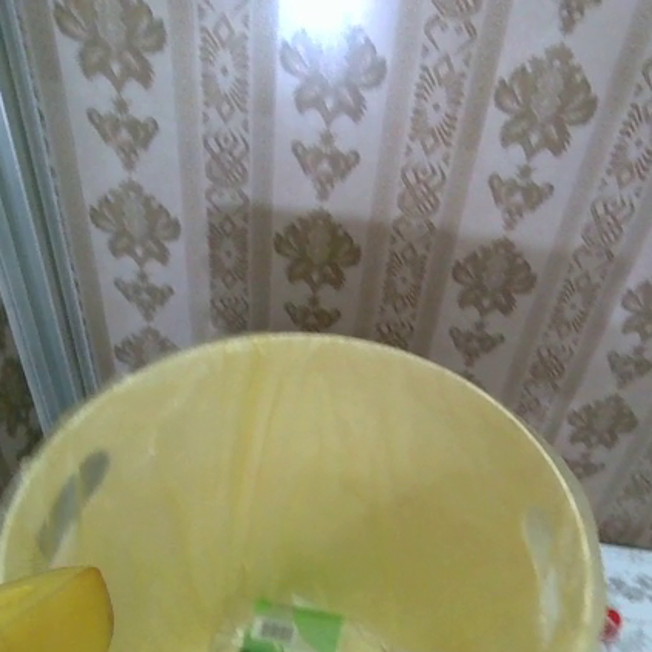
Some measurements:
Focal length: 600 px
**left or right of the jaws: the green-labelled bottle at [285, 640]**
Confirmed: left.

**Please say distance from gripper finger tip until the bin at [285, 347].**
294 millimetres in a straight line.

**To point directly at the green-labelled bottle at [285, 640], which way does the arm need to shift in the wrist camera view, upward or downward?**
It's down.

**Along the viewing direction, how far away is the green-labelled bottle at [285, 640]?**
About 462 millimetres.

